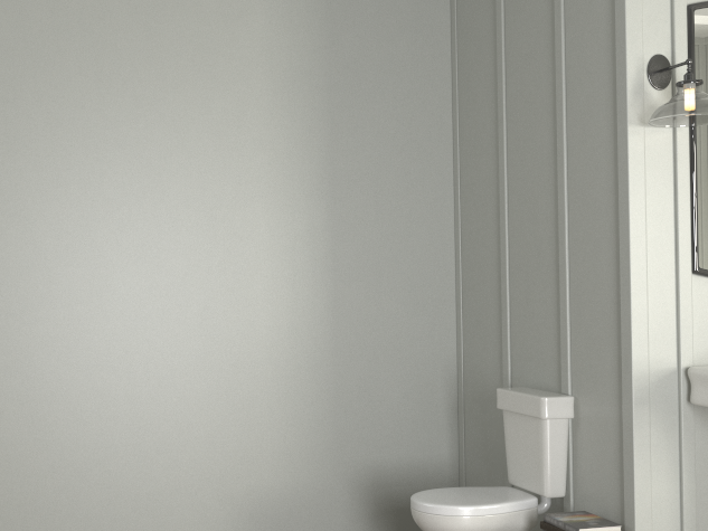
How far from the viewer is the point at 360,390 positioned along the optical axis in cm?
407

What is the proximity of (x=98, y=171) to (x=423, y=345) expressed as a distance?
59.4 inches

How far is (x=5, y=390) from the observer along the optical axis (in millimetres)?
3568

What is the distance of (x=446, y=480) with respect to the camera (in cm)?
419

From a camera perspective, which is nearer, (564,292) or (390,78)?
(564,292)

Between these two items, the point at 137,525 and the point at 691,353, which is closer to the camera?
the point at 691,353

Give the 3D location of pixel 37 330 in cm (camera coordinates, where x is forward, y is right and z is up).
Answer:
(362, -119, -24)

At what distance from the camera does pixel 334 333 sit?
403 cm

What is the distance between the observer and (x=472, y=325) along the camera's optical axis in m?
4.11

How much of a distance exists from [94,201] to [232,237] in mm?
557

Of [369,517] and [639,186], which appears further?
[369,517]

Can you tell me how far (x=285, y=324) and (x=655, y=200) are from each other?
4.92 feet

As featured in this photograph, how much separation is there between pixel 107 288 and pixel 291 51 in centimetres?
121

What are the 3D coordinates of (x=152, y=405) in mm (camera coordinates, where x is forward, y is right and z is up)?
(3763, -779, -542)

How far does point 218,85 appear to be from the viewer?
389cm

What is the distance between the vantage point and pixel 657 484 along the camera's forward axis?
3149 millimetres

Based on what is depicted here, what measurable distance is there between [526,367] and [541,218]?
0.55 metres

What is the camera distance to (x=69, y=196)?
12.0 ft

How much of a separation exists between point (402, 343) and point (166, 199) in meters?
1.14

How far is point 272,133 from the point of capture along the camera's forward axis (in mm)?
3959

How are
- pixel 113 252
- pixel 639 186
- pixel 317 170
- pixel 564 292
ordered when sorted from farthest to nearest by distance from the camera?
pixel 317 170, pixel 113 252, pixel 564 292, pixel 639 186

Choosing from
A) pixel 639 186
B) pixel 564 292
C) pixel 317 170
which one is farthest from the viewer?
pixel 317 170

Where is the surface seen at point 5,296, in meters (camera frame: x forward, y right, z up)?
(3.58, -1.30, -0.12)
